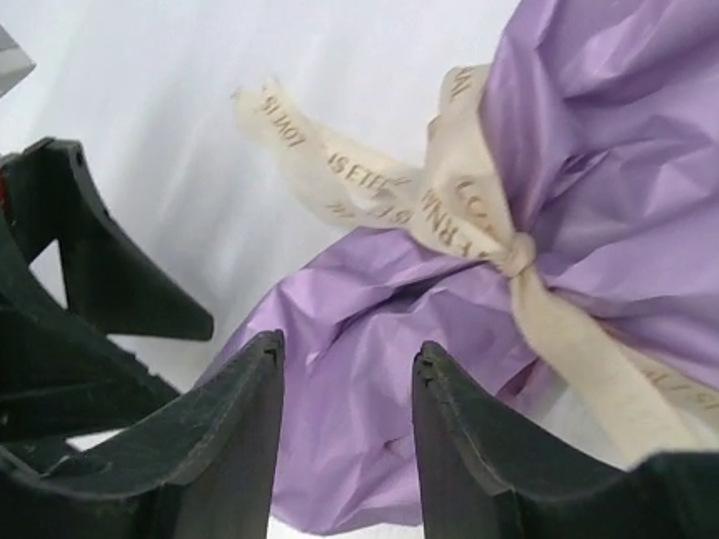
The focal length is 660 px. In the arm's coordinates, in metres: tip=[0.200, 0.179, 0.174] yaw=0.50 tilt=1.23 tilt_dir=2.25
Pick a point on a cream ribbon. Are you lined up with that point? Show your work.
Cream ribbon: at (451, 207)
Where the gripper would land if lowered vertically: (513, 417)
Offset right in the image ~ 0.002 m
Offset up in the image ~ 0.067 m
Image right, in the arm's axes = (cos(yaw), sin(yaw)) = (cos(0.50), sin(0.50)) = (0.878, 0.479)
Image up, in the arm's axes = (-sin(yaw), cos(yaw)) = (-0.479, 0.878)
Move = offset right * image right + offset up * image up = 0.002 * (0.878, 0.479) + 0.067 * (-0.479, 0.878) = (-0.030, 0.060) m
Goal = tip + move = (0.200, 0.179) + (-0.030, 0.060) = (0.170, 0.239) m
Distance to move = sqrt((-0.030)**2 + 0.060**2) = 0.067 m
Lined up (within 0.02 m)? 0.067 >= 0.02, so no
